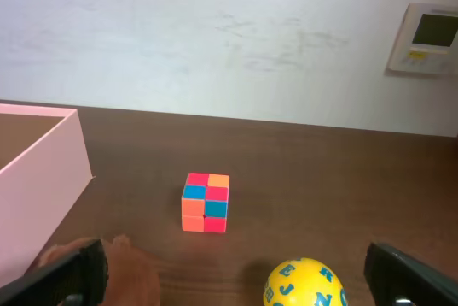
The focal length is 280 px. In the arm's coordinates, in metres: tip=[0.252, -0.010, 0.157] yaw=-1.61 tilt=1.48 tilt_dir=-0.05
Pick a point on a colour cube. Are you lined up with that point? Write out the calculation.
Colour cube: at (205, 197)
Going straight down, the gripper lands: below the picture
Offset right in the picture ≈ -0.028 m
Offset up in the picture ≈ 0.177 m
Picture right, in the arm's axes = (cos(yaw), sin(yaw)) = (cos(-1.61), sin(-1.61)) = (-0.039, -0.999)
Picture up, in the arm's axes = (-sin(yaw), cos(yaw)) = (0.999, -0.039)
Move = offset right · picture right + offset up · picture up = -0.028 · (-0.039, -0.999) + 0.177 · (0.999, -0.039) = (0.178, 0.021) m
Target = tip + move = (0.252, -0.010) + (0.178, 0.021) = (0.430, 0.011) m
Distance to move = √(0.178² + 0.021²) = 0.179 m
Lined up (within 0.02 m)? 0.179 ≥ 0.02, so no
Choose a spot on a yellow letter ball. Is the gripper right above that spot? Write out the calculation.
Yellow letter ball: at (304, 283)
Going straight down, the gripper lands: below the picture
Offset right in the picture ≈ 0.058 m
Offset up in the picture ≈ 0.066 m
Picture right, in the arm's axes = (cos(yaw), sin(yaw)) = (cos(-1.61), sin(-1.61)) = (-0.039, -0.999)
Picture up, in the arm's axes = (-sin(yaw), cos(yaw)) = (0.999, -0.039)
Move = offset right · picture right + offset up · picture up = 0.058 · (-0.039, -0.999) + 0.066 · (0.999, -0.039) = (0.064, -0.061) m
Target = tip + move = (0.252, -0.010) + (0.064, -0.061) = (0.316, -0.071) m
Distance to move = √(0.064² + (-0.061)²) = 0.088 m
Lined up (within 0.02 m)? 0.088 ≥ 0.02, so no
